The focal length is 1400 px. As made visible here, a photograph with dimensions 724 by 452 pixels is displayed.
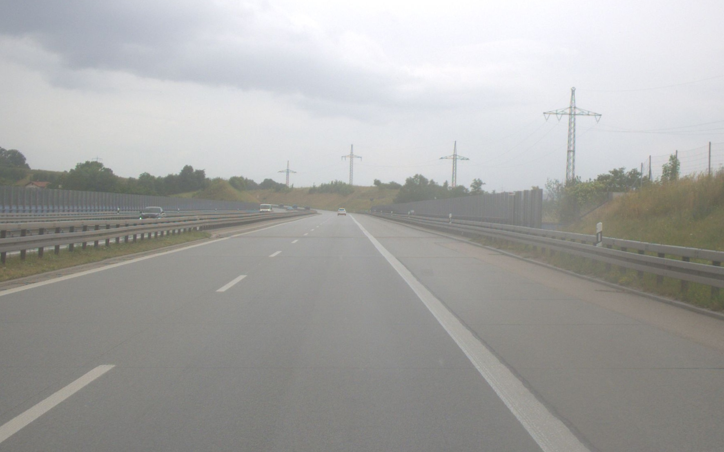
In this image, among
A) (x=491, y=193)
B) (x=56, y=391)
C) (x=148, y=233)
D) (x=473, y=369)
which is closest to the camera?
(x=56, y=391)

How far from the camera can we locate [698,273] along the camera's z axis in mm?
23086

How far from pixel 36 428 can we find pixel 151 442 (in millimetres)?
1059

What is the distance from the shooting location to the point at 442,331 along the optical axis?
16960 mm

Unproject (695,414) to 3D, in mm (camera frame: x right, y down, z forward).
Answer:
(2466, 1389, 10367)

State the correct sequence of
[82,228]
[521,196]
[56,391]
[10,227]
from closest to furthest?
[56,391] < [10,227] < [82,228] < [521,196]

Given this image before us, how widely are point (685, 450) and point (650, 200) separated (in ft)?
126

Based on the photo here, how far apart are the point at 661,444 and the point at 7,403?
4986 mm

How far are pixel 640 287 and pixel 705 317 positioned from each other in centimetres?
682

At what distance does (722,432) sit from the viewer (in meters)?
9.55

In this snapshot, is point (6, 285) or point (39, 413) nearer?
point (39, 413)

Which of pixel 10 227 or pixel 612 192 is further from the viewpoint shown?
pixel 612 192

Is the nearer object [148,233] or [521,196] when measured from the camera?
[148,233]

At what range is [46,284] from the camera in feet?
85.6

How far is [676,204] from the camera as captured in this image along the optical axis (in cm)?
4040

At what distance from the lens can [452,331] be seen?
16975 millimetres

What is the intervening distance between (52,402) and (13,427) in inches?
54.0

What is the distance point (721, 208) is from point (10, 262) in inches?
664

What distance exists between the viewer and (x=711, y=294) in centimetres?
2272

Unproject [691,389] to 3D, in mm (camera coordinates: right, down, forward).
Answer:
(2775, 1368, 11790)

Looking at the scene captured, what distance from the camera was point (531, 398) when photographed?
36.6ft

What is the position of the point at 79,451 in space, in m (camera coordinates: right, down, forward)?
(-1.74, 1.38, 8.62)

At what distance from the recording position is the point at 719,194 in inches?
1439
